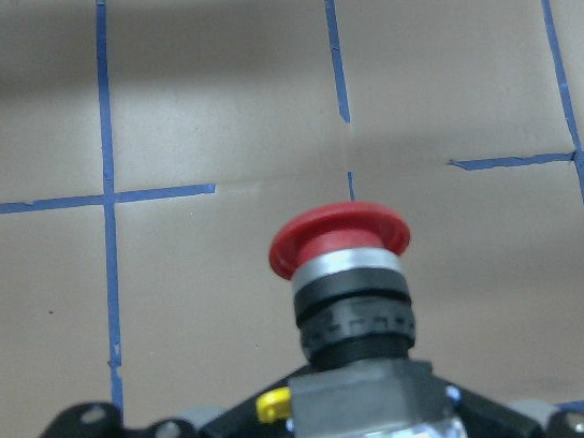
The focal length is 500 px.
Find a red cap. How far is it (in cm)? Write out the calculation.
Position in the image: (336, 227)
Endpoints: (270, 250), (403, 220)
Size in the image = sqrt((403 - 270)^2 + (250 - 220)^2) = 136 px
Real size: about 3.9 cm
Depth = focal length * real size / size in the image = 500 * 3.9 / 136 = 14.3 cm
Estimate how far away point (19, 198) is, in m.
0.477
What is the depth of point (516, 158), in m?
0.516
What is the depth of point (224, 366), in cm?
46.1
